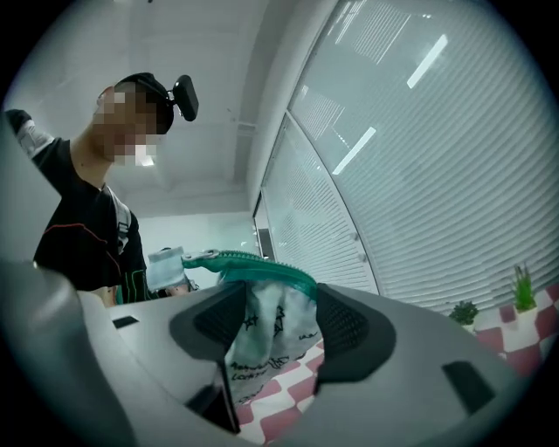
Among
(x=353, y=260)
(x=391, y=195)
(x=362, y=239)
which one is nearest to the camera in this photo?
(x=391, y=195)

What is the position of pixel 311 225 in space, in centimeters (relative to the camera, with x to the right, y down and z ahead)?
(20.9, 3.2, 86.5)

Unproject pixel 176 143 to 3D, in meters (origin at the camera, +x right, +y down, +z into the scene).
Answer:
(-1.877, -1.409, 1.824)

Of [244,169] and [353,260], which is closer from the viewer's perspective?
[353,260]

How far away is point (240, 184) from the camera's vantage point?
10.031ft

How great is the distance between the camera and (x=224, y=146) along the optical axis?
85.94 inches

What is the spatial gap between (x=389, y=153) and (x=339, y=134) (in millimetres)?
291

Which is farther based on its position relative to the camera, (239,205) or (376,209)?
(239,205)

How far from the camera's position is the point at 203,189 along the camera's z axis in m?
2.730

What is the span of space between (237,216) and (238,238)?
0.492m

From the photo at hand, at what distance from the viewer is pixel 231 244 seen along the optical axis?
92.51 inches

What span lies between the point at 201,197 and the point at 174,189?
748 millimetres

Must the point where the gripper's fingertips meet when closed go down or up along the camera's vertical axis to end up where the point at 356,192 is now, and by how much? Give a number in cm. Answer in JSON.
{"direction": "up", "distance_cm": 17.8}

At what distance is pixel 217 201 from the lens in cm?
271.1

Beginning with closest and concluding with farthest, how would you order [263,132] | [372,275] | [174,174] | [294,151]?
[372,275], [294,151], [263,132], [174,174]

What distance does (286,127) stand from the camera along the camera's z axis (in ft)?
3.612

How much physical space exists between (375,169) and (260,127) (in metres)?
1.885

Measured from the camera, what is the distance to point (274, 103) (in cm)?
119.3

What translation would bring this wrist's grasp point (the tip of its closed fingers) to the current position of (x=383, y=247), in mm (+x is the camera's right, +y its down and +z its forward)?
(402, 48, 314)

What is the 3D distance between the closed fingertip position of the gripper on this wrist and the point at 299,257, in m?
0.979

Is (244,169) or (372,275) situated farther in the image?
(244,169)

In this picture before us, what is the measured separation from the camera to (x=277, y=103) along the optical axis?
1.141 metres

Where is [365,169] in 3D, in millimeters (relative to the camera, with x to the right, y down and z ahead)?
(352, -211, 467)

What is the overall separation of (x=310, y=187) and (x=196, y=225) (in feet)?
7.868

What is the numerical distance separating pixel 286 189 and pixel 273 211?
403 mm

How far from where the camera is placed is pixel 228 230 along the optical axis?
246.2 centimetres

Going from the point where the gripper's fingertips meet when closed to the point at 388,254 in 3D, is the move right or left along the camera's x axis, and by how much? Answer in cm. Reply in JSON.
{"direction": "right", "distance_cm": 41.1}
